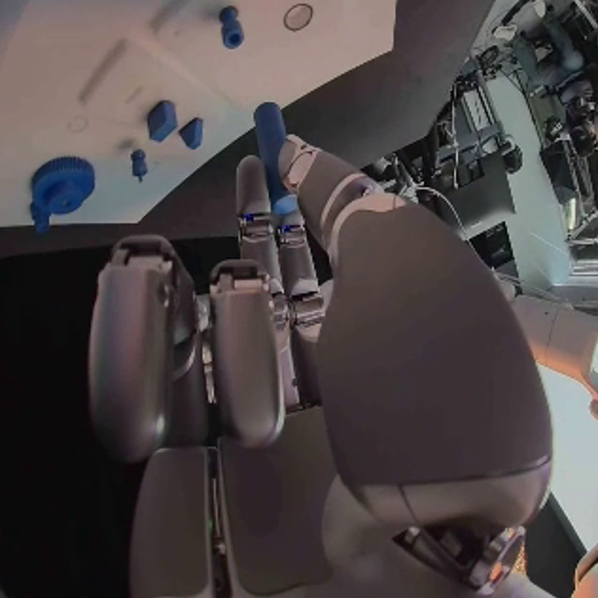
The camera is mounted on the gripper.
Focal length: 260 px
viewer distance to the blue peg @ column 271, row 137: 13 centimetres.
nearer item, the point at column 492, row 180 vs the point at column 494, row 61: The point at column 492, row 180.
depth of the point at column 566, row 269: 212 centimetres.
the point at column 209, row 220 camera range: 48 centimetres.
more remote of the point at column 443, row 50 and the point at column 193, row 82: The point at column 443, row 50.
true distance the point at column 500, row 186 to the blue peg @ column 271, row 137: 159 centimetres.
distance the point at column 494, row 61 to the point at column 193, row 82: 300 centimetres.
